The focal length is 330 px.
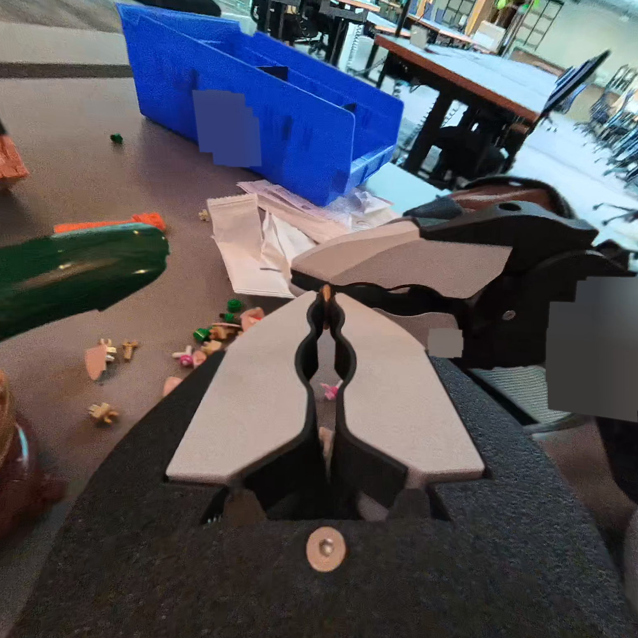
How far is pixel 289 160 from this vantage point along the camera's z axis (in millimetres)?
366

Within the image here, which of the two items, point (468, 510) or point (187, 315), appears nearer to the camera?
point (468, 510)

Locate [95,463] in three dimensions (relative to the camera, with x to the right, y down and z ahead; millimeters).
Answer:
(-106, 69, 161)

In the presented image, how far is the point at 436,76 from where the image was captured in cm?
139.9

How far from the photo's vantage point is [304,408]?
78mm

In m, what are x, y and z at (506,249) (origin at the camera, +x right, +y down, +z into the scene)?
(0.077, -0.029, 0.134)

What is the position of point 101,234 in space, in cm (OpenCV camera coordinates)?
(-7.2, -2.8, 11.2)

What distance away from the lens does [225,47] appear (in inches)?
19.08

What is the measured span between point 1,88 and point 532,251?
537 millimetres

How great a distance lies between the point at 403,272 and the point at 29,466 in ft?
0.561

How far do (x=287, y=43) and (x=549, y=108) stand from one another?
2665 millimetres

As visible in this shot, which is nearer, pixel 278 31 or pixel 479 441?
pixel 479 441

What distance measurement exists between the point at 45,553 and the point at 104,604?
13.3 cm

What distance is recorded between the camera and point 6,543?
0.134m

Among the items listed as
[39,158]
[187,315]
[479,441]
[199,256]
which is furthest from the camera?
[39,158]

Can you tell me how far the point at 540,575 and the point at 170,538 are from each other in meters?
0.055

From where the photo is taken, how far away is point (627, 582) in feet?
0.576

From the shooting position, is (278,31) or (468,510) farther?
(278,31)

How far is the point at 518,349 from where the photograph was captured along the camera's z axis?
0.555 ft

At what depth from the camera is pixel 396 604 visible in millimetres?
44

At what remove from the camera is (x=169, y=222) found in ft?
0.976

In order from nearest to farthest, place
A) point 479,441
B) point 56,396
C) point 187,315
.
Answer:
point 479,441
point 56,396
point 187,315

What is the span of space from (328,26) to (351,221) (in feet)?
13.286
